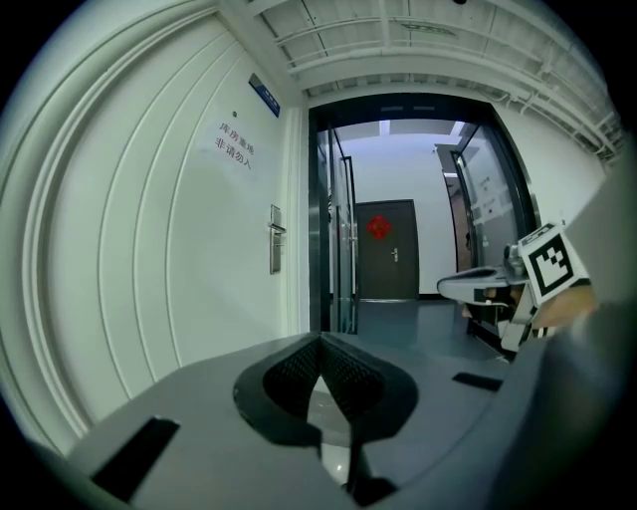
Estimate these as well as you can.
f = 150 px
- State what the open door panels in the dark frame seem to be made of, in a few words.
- Glass with dark frames
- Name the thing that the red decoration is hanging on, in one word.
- Door
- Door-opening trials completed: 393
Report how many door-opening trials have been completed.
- 393 trials
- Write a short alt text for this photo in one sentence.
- A wide-angle gripper view of a white door with a sign beside an open glass doorway.
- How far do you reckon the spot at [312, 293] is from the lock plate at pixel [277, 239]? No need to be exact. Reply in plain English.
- approx 47 centimeters
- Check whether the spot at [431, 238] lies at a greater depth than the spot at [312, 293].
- Yes.
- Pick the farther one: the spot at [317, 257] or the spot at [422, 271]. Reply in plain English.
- The spot at [422, 271].
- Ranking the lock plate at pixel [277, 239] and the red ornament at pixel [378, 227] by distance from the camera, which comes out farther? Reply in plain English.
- The red ornament, I'd say.
